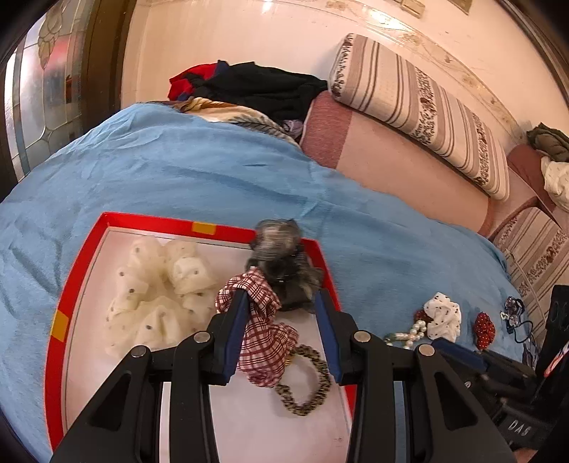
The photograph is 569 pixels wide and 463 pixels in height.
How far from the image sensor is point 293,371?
16.9 centimetres

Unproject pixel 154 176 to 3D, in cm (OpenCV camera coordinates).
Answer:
(-20.7, -10.1, 30.0)

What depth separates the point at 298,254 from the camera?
22.4 centimetres

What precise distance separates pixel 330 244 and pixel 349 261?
3.9cm

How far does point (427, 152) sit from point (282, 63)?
22.86 inches

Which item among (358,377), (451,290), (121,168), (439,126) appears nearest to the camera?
(358,377)

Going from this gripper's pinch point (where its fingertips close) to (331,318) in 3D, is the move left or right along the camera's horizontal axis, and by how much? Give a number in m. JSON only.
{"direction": "right", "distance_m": 0.022}

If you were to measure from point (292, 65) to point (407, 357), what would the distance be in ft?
2.833

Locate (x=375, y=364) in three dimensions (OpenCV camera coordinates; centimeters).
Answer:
(3.1, 4.3, 6.1)

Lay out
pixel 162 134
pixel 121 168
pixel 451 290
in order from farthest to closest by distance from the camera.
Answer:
1. pixel 162 134
2. pixel 451 290
3. pixel 121 168

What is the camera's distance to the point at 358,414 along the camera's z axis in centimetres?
4.4

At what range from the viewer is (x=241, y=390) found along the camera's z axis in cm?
14.5

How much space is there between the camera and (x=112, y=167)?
0.928 ft

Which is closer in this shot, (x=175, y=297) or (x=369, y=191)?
(x=175, y=297)

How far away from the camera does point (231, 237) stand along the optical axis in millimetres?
244

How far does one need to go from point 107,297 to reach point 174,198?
0.173 m

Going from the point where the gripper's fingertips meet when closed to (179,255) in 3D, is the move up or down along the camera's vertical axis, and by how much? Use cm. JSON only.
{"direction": "up", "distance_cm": 2.0}

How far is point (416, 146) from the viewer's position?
1.628ft

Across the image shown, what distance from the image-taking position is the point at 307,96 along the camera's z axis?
1.795 ft

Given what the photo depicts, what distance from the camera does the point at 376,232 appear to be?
1.223 feet

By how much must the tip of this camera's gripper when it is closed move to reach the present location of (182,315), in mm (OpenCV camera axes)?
(-74, 23, 13)

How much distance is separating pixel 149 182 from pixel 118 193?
5.5cm

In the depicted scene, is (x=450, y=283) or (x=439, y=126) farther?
(x=439, y=126)

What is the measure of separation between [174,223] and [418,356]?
0.774 feet

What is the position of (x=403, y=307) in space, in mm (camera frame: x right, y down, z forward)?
(175, 101, 271)

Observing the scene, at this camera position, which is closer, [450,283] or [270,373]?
[270,373]

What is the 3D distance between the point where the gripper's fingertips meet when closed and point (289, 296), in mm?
71
